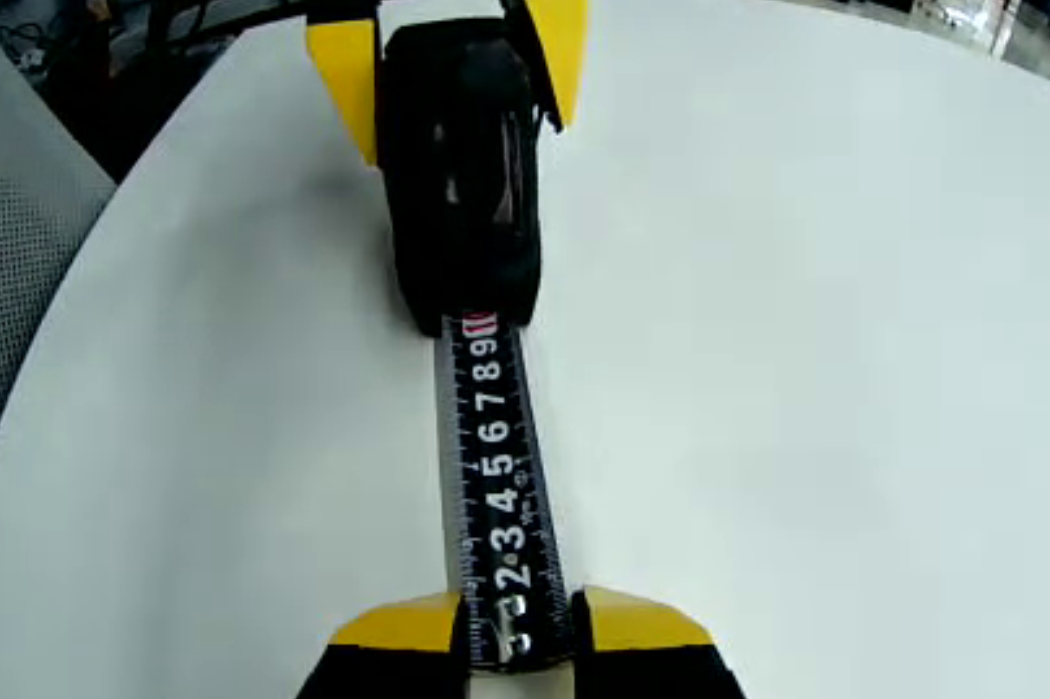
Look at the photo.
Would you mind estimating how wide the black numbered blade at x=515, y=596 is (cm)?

2.3cm

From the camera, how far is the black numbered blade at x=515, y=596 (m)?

0.115m

